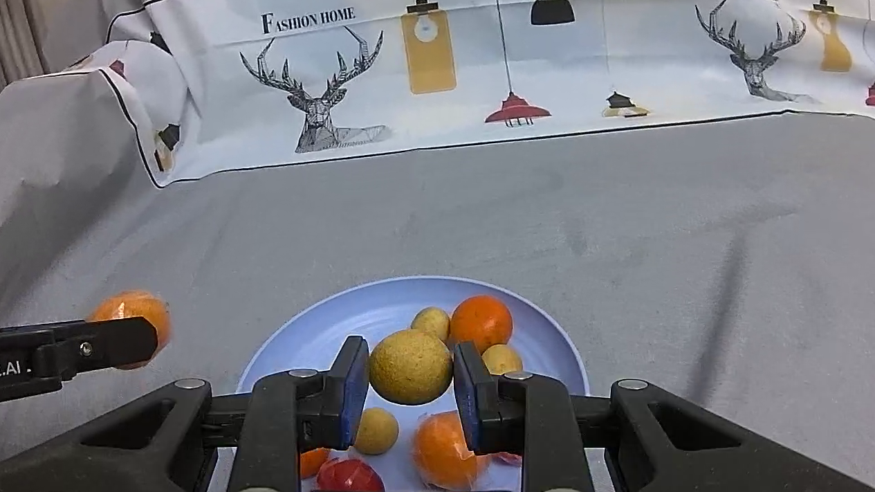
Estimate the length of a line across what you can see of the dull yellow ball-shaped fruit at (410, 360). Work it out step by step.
Physical span ≈ 2.1 cm
Edges: (410, 329), (410, 405)
Apparent span = 405 - 329 = 76 px
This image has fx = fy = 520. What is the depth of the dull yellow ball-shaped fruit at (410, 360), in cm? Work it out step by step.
Depth = focal length * physical span / apparent span = 520 * 2.1 / 76 = 14.4 cm
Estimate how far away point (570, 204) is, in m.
0.450
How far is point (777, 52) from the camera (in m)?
0.574
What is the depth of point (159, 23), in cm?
63.8
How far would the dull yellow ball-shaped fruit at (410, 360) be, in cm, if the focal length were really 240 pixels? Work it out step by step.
Depth = focal length * physical span / apparent span = 240 * 2.1 / 76 = 6.6 cm
